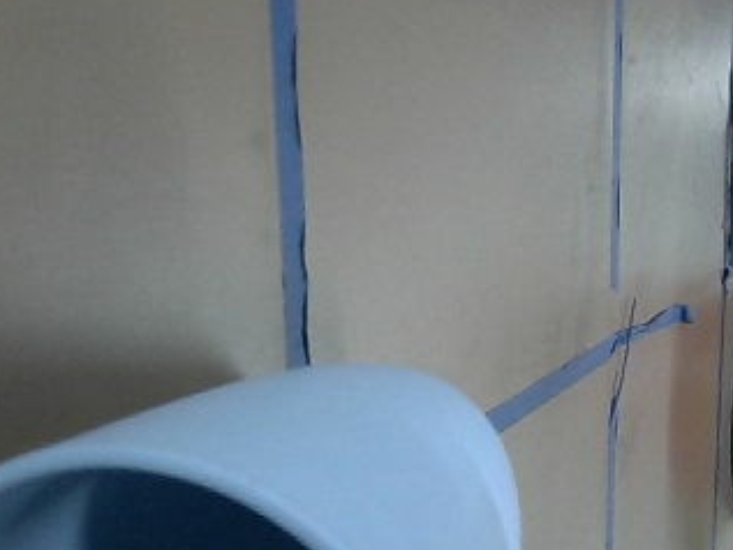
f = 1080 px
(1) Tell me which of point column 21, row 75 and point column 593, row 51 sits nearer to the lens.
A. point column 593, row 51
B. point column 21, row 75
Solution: B
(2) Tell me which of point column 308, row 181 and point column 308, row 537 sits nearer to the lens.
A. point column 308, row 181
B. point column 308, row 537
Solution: B
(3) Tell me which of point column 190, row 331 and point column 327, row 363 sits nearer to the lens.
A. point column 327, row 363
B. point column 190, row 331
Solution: B
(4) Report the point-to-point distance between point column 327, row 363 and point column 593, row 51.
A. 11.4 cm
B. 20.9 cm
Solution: B
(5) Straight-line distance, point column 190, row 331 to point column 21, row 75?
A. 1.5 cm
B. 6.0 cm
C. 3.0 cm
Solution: B
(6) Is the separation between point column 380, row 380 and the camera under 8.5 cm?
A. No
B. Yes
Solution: A
